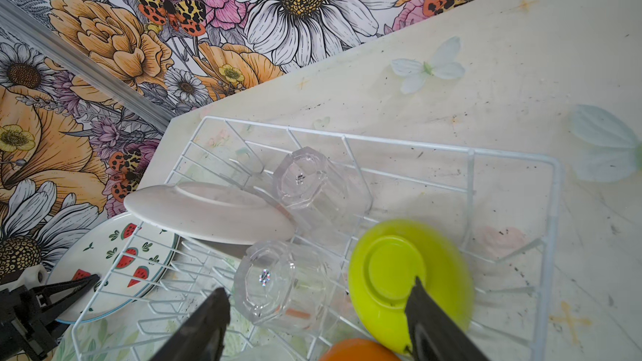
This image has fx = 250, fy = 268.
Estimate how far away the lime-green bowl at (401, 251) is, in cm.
21.0
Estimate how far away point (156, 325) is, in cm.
41.6
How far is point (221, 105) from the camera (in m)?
0.674
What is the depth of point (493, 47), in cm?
34.4
